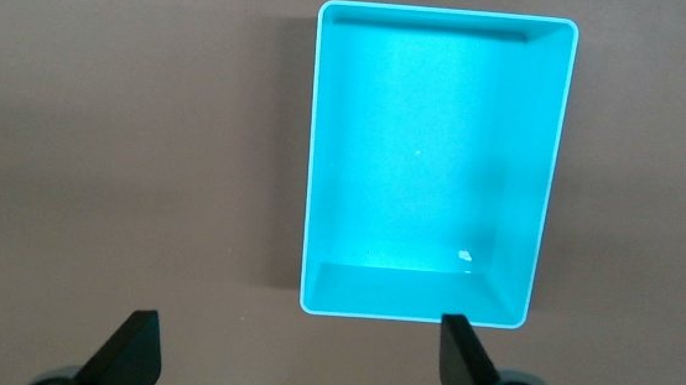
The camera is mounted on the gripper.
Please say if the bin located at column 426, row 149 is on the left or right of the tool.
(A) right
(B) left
A
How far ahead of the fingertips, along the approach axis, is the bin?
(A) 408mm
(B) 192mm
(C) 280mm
A
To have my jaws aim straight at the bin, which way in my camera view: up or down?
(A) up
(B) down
A
